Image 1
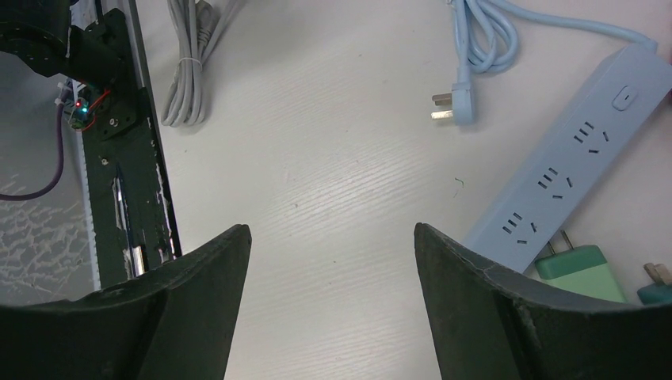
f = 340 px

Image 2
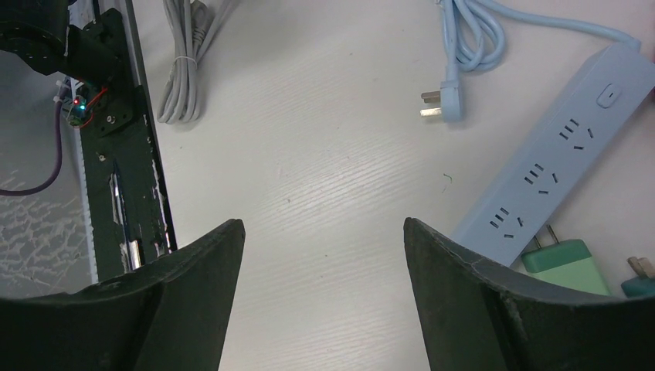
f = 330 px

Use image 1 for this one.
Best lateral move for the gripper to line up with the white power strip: right.
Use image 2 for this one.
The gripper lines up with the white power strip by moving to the right.
